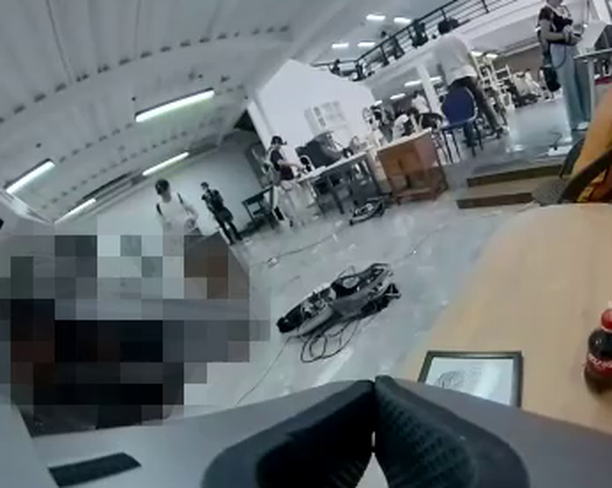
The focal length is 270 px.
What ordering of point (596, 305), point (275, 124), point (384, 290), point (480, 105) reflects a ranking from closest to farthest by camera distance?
point (596, 305)
point (384, 290)
point (480, 105)
point (275, 124)

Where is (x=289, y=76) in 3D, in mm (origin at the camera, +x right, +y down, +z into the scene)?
(-436, -3191, 4798)

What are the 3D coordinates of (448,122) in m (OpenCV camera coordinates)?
(1.673, -1.515, 2.810)

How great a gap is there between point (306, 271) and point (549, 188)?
226.8 centimetres

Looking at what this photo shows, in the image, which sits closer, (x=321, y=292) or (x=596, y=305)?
(x=596, y=305)

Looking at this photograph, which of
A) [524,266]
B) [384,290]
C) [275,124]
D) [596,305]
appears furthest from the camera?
[275,124]

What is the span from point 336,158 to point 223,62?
2.347 metres

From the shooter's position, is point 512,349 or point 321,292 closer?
point 512,349

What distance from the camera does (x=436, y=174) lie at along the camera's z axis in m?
2.836

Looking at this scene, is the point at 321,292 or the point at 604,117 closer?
the point at 604,117

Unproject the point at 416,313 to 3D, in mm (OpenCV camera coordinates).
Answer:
(601, 393, 1373)

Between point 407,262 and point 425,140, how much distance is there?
63.53 inches

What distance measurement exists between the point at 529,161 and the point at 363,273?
1927 mm

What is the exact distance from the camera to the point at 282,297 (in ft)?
8.391

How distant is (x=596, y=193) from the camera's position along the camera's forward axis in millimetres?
684

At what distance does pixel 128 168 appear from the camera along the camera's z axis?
499.6 centimetres

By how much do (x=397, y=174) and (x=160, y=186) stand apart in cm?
318.0

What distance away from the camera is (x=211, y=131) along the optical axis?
17.814 ft

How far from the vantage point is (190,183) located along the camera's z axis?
532.7cm

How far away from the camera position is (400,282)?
5.722ft

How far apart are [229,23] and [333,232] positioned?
2945 millimetres

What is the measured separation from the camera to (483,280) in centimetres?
65.0

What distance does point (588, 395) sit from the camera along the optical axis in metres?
0.248
